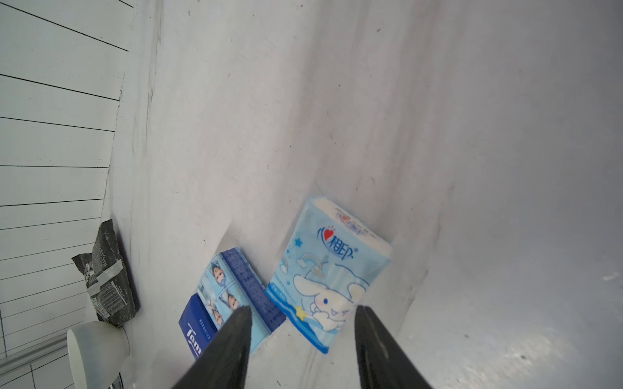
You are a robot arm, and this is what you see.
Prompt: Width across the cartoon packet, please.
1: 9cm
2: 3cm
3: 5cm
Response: 3

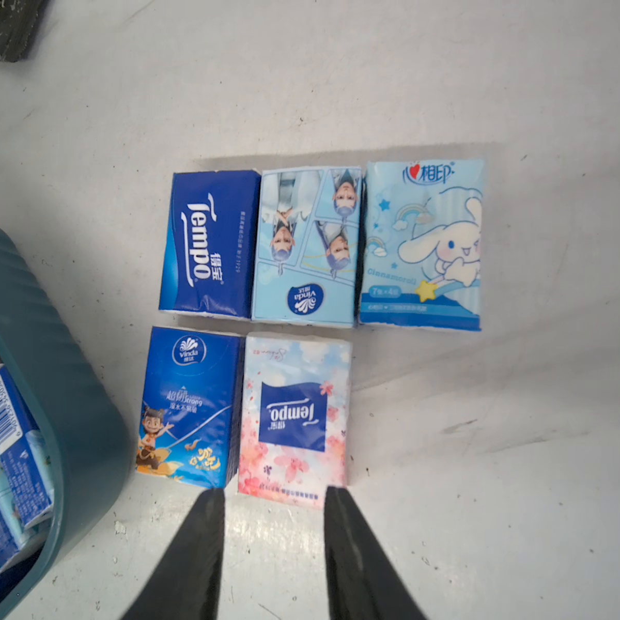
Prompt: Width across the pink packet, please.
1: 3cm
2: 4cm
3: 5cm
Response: 3

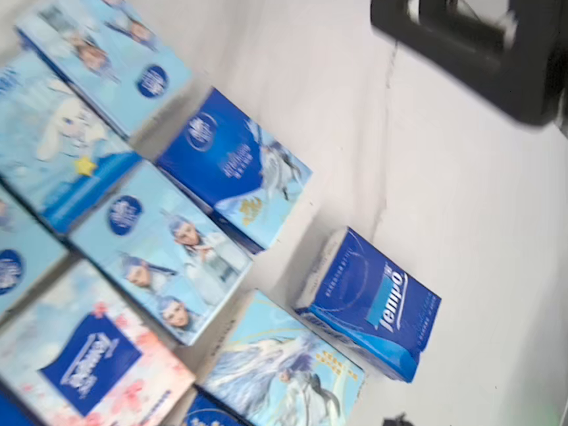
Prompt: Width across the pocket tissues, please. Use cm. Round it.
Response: 5cm

